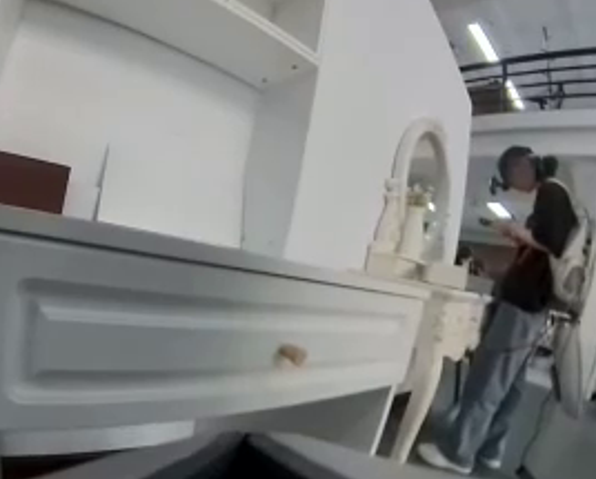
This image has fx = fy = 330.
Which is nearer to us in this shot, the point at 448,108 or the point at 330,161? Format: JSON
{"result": "point at 330,161"}

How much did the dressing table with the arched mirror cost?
I can't tell its price from the photo.

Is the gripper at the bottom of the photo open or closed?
It looks closed, with its dark jaws meeting near the middle, though they are only partly in view.

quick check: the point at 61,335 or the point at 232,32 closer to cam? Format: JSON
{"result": "point at 61,335"}

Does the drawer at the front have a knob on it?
Yes, there is a small knob on the front of the drawer.

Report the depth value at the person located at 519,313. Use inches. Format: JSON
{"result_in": 49.0}

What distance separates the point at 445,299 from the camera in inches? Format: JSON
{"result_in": 42.7}

